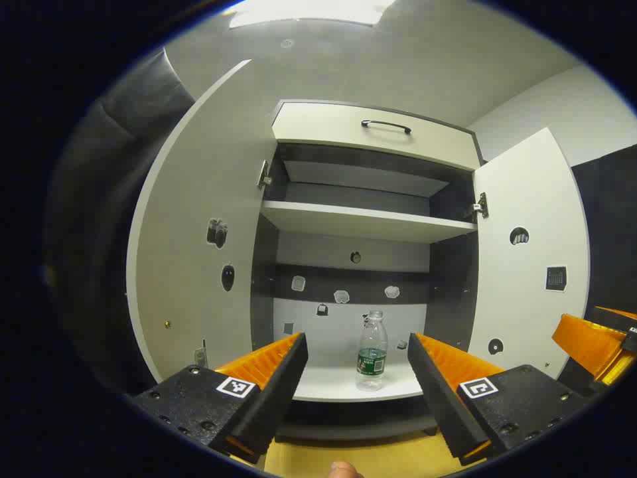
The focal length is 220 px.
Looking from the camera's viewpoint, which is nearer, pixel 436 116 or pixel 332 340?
pixel 332 340

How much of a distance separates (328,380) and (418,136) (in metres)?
0.685

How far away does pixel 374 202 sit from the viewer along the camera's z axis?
0.636m

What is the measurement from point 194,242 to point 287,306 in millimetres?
471

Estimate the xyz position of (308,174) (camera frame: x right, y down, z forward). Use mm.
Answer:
(-35, -208, 580)

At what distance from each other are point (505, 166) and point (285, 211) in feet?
1.487

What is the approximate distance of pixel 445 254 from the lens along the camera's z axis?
19.84 inches

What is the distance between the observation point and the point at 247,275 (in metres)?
0.337

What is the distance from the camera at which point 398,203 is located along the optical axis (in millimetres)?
629

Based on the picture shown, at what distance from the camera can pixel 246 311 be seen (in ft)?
1.065

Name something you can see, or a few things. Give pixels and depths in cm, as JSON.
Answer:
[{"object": "cabinet", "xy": [373, 139], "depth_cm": 39.7}, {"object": "bottom shelf", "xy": [334, 385], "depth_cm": 37.2}, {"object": "bottle", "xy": [371, 350], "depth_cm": 35.8}]

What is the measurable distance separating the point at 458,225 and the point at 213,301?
0.463 m

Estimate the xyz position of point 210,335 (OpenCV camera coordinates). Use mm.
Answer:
(-131, 121, 198)

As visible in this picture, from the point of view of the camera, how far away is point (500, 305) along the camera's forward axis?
10.00 inches

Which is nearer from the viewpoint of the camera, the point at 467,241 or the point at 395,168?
the point at 467,241

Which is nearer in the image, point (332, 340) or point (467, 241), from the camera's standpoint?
point (467, 241)

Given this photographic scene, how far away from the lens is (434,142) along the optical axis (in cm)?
39.3

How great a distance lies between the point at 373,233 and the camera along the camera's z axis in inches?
21.40
